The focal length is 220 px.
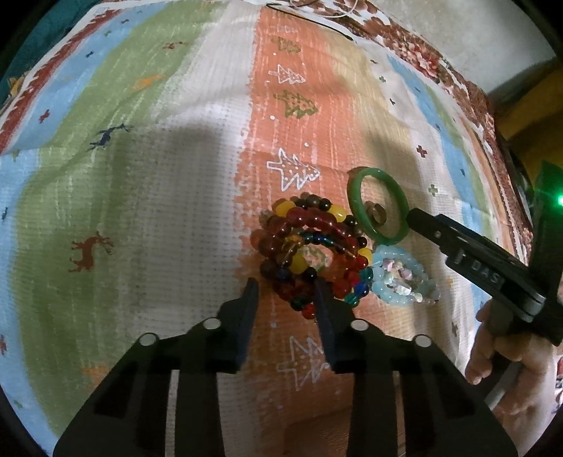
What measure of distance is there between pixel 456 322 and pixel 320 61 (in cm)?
37.9

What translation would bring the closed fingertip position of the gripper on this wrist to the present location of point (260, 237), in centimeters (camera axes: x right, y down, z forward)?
(-1.6, -3.2, 0.5)

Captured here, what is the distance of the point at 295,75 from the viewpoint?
197 mm

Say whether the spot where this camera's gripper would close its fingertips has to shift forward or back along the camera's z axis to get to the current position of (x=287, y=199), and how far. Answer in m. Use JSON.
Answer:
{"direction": "forward", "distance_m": 0.019}

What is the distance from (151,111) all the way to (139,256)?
108 mm

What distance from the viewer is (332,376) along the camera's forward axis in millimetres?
124

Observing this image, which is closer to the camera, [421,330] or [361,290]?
[361,290]

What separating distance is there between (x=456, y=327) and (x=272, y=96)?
1.042 ft

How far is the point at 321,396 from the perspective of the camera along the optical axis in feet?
0.38

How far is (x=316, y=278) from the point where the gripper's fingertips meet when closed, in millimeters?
21

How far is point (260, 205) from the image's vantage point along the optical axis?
0.14m

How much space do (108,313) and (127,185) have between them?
8.1 cm

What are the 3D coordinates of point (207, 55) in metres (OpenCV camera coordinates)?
(-0.083, -0.190, 0.162)

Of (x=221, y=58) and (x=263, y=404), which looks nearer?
(x=263, y=404)

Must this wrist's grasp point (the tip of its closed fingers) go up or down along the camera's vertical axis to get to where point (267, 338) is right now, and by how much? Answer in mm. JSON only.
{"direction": "down", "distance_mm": 29}

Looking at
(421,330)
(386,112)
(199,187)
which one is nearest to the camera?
(199,187)

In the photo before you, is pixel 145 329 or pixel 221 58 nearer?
pixel 145 329

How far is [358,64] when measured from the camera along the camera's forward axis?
0.880 feet

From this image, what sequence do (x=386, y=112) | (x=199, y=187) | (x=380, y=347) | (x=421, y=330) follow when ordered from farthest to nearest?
1. (x=386, y=112)
2. (x=421, y=330)
3. (x=199, y=187)
4. (x=380, y=347)

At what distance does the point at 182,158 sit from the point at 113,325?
0.378 ft

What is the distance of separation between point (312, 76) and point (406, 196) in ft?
0.58

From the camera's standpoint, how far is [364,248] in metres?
0.16

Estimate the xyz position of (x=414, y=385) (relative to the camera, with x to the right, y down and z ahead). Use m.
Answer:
(0.042, 0.050, 0.048)

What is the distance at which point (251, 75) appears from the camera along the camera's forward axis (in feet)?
0.57

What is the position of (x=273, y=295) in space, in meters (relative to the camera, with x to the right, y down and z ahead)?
(-0.007, 0.039, 0.129)

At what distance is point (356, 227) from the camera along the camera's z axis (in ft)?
0.52

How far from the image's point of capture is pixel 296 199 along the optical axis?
0.497 feet
